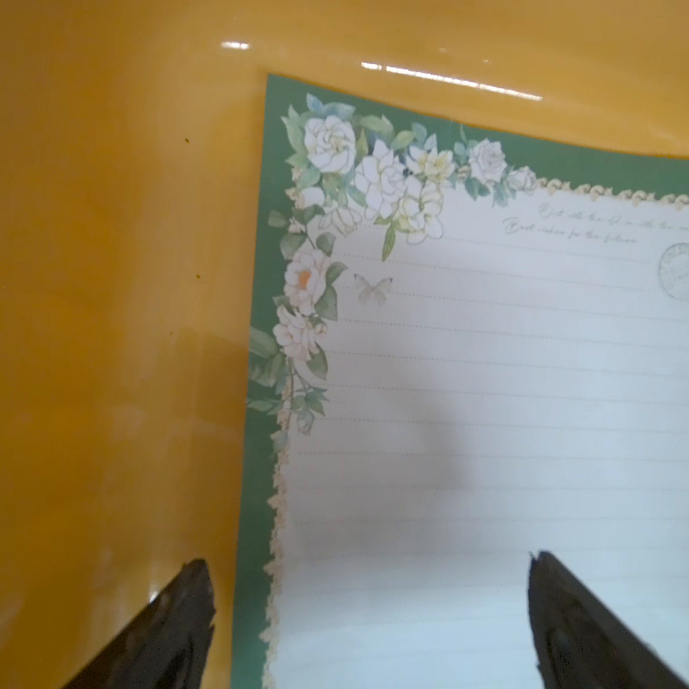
[INFO] alignment offset from the gripper's centerline to the green-edged flowery letter sheet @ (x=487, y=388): 3.5 cm to the right; 2.6 cm up
[INFO] range to the green-edged flowery letter sheet: 11.7 cm
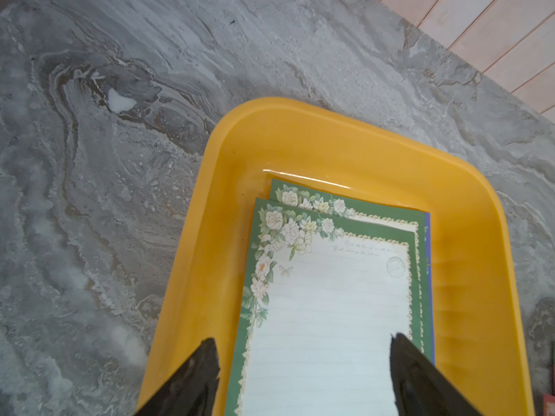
[INFO] range to the top sheet @ (x=331, y=306): 19.8 cm
